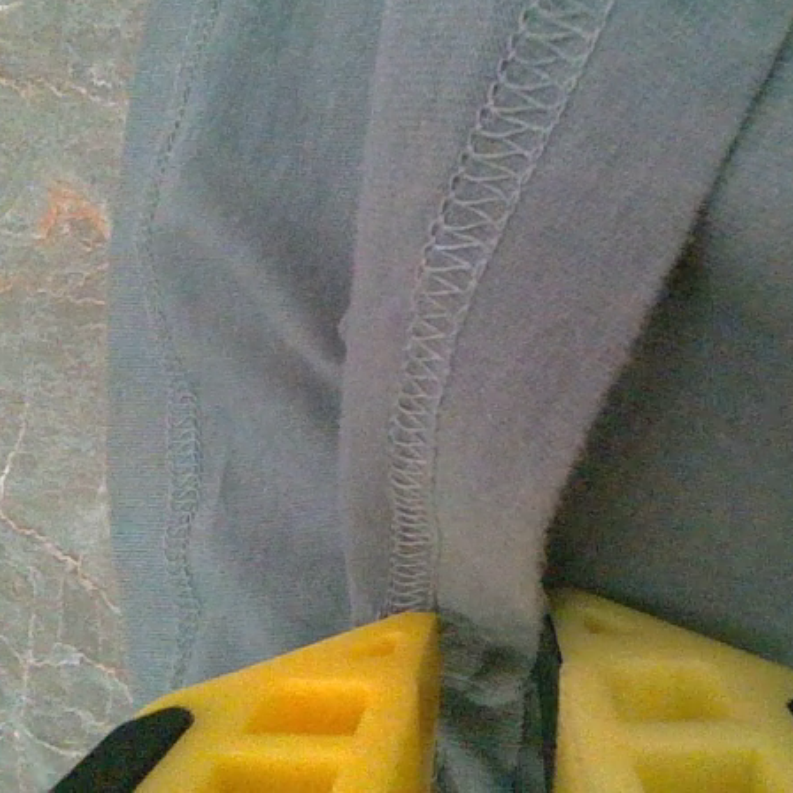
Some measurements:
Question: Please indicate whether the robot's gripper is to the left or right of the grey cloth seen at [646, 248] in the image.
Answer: Left.

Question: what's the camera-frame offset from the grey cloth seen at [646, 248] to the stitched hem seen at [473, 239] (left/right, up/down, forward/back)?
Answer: Left: 1.6 cm, up: 0.1 cm, forward: 0.4 cm.

